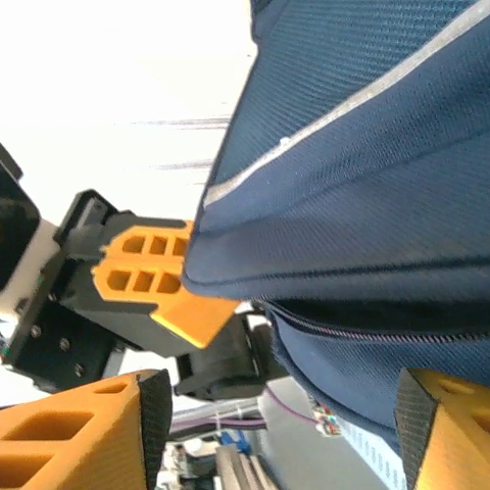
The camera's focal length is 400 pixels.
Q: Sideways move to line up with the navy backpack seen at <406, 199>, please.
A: For the navy backpack seen at <406, 199>: 0.9in right.
